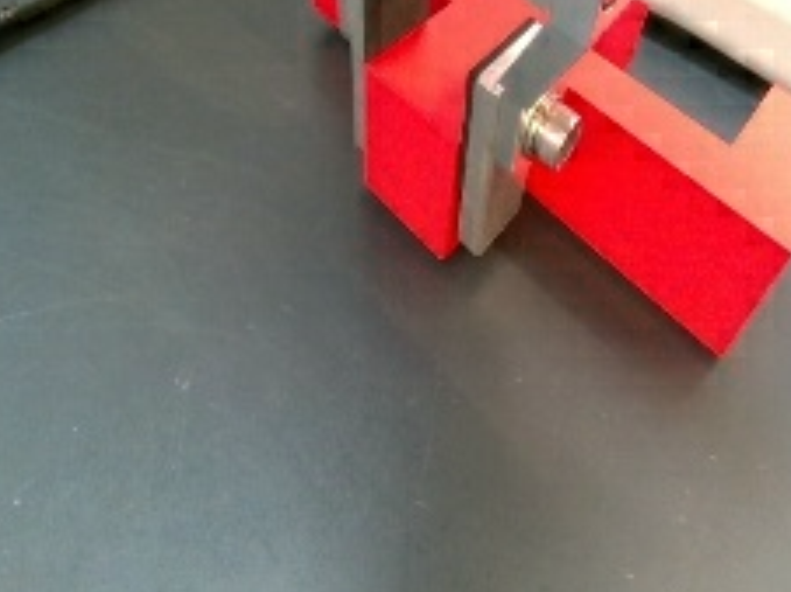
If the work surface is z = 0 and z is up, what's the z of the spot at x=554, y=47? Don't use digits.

Five centimetres

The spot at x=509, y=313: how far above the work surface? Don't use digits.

Zero centimetres

